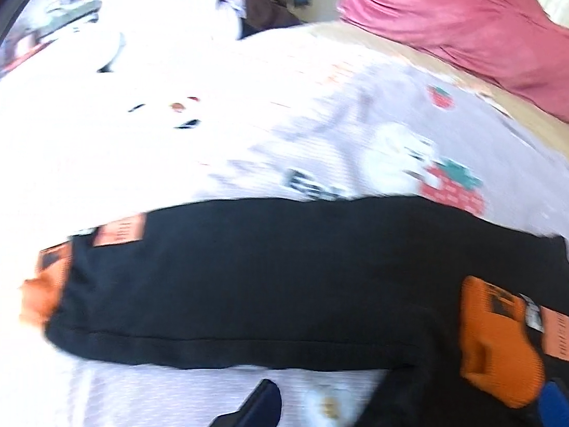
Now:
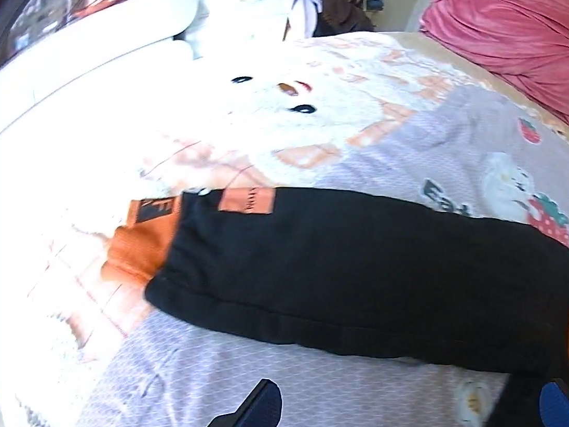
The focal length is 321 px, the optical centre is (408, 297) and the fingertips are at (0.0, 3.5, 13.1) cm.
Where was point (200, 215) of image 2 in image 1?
[82, 254]
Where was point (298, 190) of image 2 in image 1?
[165, 210]
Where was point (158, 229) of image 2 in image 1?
[51, 275]
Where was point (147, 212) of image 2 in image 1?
[46, 261]
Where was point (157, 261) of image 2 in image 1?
[50, 305]
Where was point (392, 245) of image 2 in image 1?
[241, 248]
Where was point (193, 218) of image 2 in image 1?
[77, 258]
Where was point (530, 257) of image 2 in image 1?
[414, 231]
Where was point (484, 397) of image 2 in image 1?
[343, 400]
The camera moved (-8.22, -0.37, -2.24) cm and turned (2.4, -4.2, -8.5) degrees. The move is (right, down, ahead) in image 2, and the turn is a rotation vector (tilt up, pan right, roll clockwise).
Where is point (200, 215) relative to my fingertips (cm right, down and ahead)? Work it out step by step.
Same point in image 1: (82, 254)
Lens distortion: too large to triangulate
Depth ≈ 18.6 cm
Right of the camera ≈ -14.7 cm
Down from the camera ≈ -5.8 cm
From the fingertips = (right, down, depth) - fingertips = (-14.7, -5.8, 18.6) - (0.0, 3.5, 13.1) = (-14.7, -9.3, 5.5) cm
Between the fingers? no
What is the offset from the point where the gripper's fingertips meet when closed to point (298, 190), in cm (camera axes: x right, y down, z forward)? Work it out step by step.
Same point in image 1: (165, 210)
Lens distortion: too large to triangulate
Depth ≈ 23.3 cm
Right of the camera ≈ -8.7 cm
Down from the camera ≈ -8.4 cm
From the fingertips = (right, down, depth) - fingertips = (-8.7, -8.4, 23.3) - (0.0, 3.5, 13.1) = (-8.7, -11.9, 10.2) cm
Between the fingers? no
